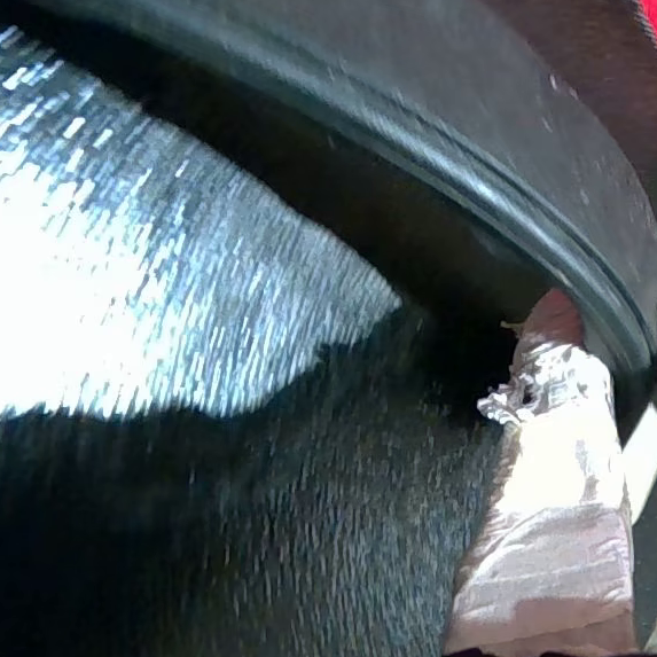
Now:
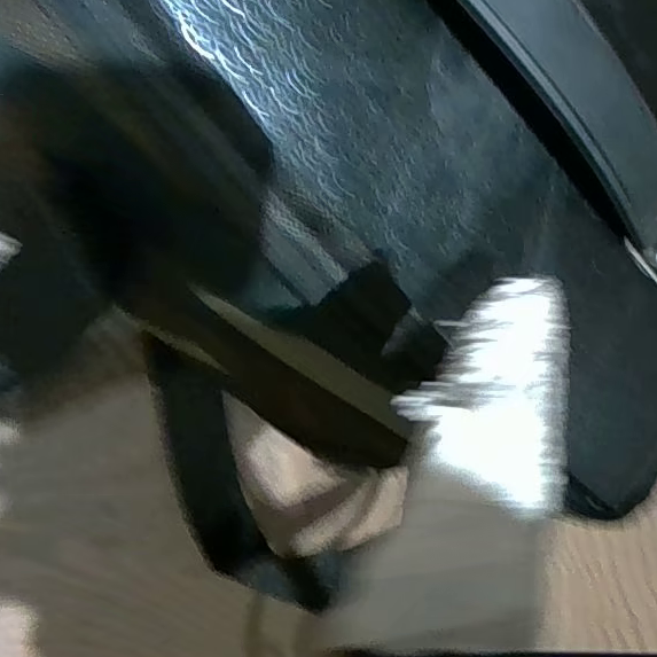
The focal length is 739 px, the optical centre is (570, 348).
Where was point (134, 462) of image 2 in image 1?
out of view
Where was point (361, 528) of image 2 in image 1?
out of view
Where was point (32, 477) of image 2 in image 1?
out of view
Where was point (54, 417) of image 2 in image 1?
out of view
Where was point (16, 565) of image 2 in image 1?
out of view
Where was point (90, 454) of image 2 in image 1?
out of view
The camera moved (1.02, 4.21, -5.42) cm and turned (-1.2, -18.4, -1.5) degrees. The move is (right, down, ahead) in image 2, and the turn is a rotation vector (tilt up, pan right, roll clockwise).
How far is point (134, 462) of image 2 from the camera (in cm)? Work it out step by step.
Match in image 1: out of view, so can't triangulate
Estimated depth: about 30.5 cm
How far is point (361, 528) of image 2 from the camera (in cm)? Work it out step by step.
Match in image 1: out of view, so can't triangulate
Estimated depth: about 37.0 cm
